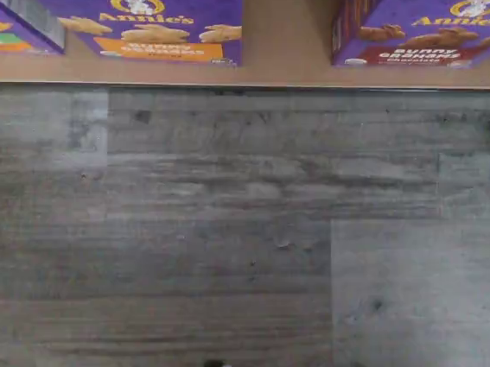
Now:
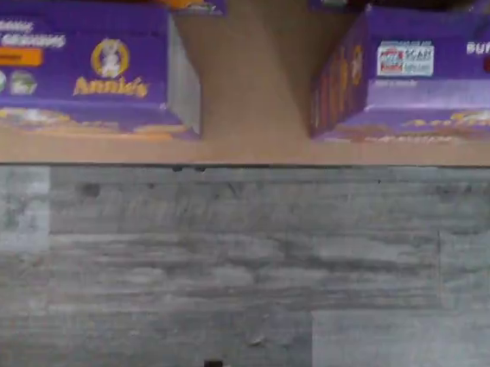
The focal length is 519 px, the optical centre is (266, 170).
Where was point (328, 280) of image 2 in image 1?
[344, 194]
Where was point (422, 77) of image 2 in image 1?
out of view
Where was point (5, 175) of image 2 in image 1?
[70, 104]
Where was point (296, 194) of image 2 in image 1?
[317, 122]
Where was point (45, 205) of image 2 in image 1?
[104, 129]
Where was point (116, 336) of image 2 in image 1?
[164, 240]
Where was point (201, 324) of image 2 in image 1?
[237, 231]
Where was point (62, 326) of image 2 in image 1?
[119, 232]
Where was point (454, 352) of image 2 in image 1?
[452, 256]
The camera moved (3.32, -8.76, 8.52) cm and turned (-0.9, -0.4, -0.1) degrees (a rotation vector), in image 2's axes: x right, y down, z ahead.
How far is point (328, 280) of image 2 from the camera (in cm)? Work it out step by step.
In image 1: (344, 194)
Lens distortion: small
With the camera's turn undone = (344, 194) rotated by (0.9, 0.4, 0.1) degrees = (348, 186)
Disparity in y = 186 − 280 = -94 px
Pixels from centre = 186 − 170 = 16 px
Depth = (focal length × move down − pixels from centre × move ahead) / disparity = (519 × (-8.76) − 16 × 8.52) / (-94) = (-4546.44 − 136.32) / (-94) = -4682.76 / (-94) = 49.8 cm
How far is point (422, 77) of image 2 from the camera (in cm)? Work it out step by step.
In image 1: out of view, so can't triangulate
Depth ≈ 23.5 cm
